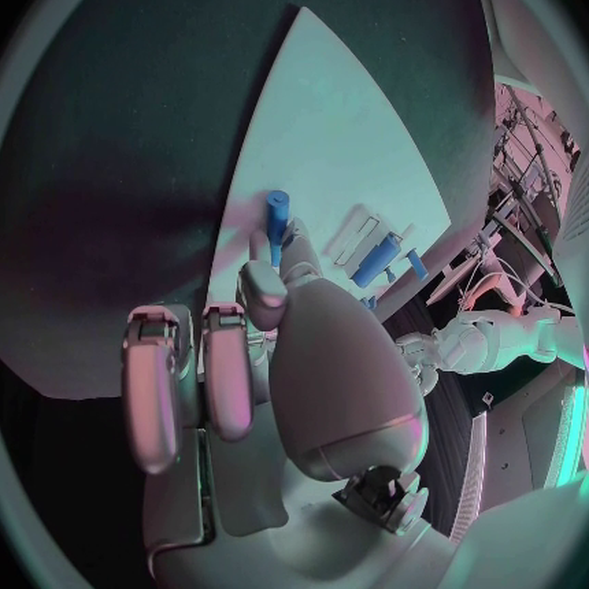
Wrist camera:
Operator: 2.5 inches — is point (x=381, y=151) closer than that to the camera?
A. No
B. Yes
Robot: A. No
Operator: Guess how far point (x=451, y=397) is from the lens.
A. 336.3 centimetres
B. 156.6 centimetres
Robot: B. 156.6 centimetres
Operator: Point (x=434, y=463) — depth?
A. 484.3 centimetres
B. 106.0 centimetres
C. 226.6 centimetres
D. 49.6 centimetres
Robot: B. 106.0 centimetres
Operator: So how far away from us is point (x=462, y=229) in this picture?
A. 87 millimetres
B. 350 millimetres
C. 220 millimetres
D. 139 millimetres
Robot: B. 350 millimetres
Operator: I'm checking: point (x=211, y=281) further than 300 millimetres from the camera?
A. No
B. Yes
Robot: A. No
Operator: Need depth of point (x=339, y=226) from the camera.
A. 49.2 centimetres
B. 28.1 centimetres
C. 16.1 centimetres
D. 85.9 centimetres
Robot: C. 16.1 centimetres
